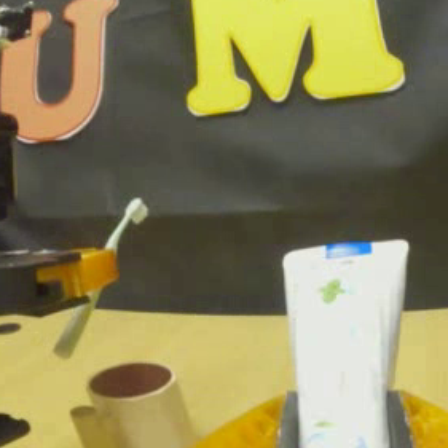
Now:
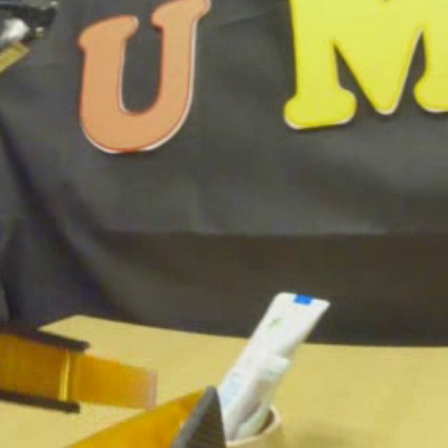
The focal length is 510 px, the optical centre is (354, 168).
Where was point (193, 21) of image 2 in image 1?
[102, 16]
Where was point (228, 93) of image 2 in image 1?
[135, 83]
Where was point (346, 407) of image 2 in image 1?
[251, 376]
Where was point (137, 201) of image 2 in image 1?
[56, 187]
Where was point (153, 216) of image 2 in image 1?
[70, 202]
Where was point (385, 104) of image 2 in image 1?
[277, 92]
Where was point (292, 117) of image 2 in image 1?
[194, 105]
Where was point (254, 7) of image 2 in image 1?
[158, 2]
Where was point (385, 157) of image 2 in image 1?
[277, 140]
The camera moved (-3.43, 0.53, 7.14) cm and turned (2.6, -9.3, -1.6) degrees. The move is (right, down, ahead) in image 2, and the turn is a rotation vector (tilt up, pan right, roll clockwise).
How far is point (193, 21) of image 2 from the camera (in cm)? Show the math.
In image 1: (102, 16)
Lens distortion: too large to triangulate
Estimated depth ≈ 86.9 cm
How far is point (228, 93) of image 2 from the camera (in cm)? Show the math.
In image 1: (135, 83)
Lens distortion: too large to triangulate
Estimated depth ≈ 82.1 cm
